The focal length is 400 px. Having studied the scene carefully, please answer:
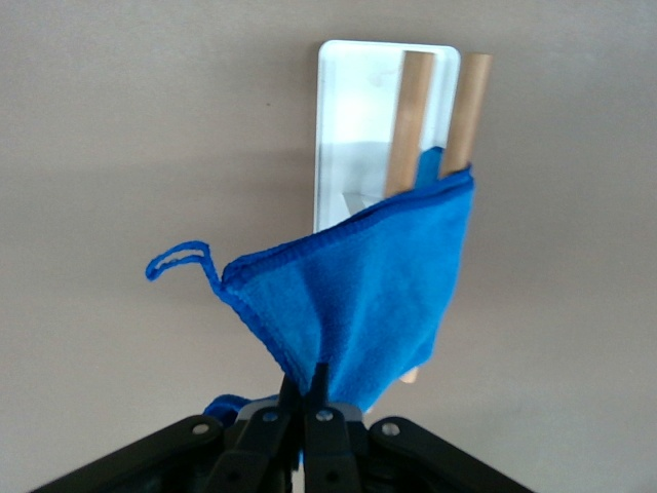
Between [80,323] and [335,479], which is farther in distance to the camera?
[80,323]

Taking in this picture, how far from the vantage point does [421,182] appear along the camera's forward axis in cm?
32.6

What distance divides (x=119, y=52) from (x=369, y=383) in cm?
28.4

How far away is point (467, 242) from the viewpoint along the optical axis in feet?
1.261

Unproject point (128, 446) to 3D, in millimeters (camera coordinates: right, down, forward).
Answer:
(-53, 51, 102)

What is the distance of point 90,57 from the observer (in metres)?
0.282

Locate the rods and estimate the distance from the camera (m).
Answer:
[416,113], 0.191 m

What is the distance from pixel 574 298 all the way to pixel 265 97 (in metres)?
0.381

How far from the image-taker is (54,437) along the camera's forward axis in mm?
441

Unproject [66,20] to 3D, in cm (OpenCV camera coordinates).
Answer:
(-18.2, -15.9, 27.1)

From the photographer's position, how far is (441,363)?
454mm

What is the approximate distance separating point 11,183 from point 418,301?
0.329m

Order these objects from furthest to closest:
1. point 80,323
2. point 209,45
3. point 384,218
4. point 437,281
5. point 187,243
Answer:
point 80,323, point 187,243, point 209,45, point 437,281, point 384,218

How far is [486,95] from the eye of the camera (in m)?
0.325

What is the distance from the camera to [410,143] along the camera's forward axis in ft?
0.653

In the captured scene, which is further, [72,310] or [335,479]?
[72,310]

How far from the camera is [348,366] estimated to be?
16.9 cm

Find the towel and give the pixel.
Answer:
(370, 297)

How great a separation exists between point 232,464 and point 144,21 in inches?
11.86
